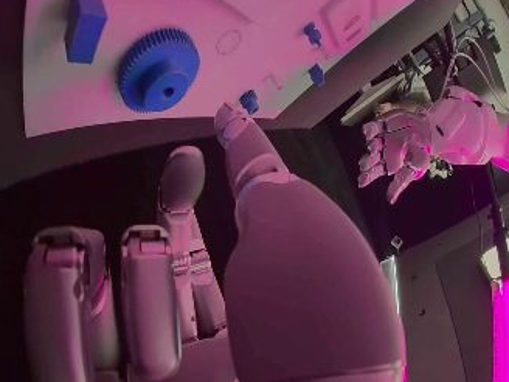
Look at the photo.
How much jaw opening does the gear require?
(1) 4 centimeters
(2) 3 centimeters
(3) 8 centimeters
(4) 6 centimeters
=> 4
farther from camera: the blue block or the gear?
(1) the gear
(2) the blue block
=> 1
How far from the blue block is the gear?
(1) 6 centimeters
(2) 4 centimeters
(3) 2 centimeters
=> 1
